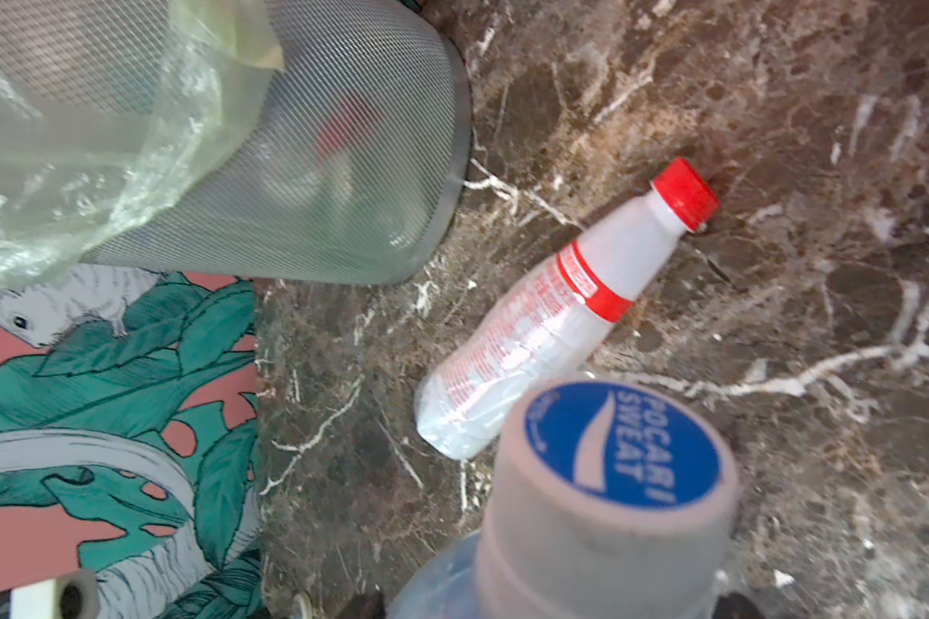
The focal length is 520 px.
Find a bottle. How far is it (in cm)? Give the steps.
Position in the image: (542, 331)
Edges: (432, 444), (694, 171)
Size in the image = sqrt((694 - 432)**2 + (444 - 171)**2) = 378 px
Physical size ~ 20.0 cm
Distance from the camera = focal length * physical size / size in the image = 520 * 20.0 / 378 = 27.5 cm
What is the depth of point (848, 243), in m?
0.216
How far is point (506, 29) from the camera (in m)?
0.380
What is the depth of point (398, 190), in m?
0.369
